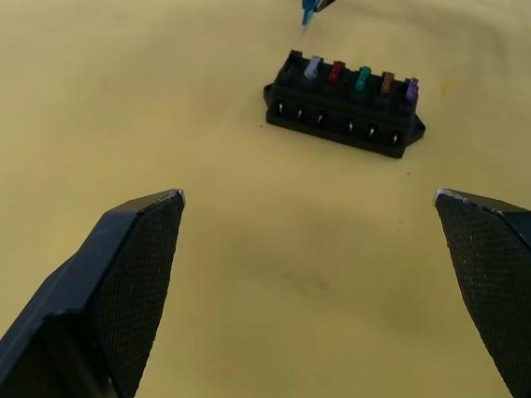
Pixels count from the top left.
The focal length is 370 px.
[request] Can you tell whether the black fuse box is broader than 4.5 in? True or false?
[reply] False
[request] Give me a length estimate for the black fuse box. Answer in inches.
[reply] Around 4.1 in, longest side.
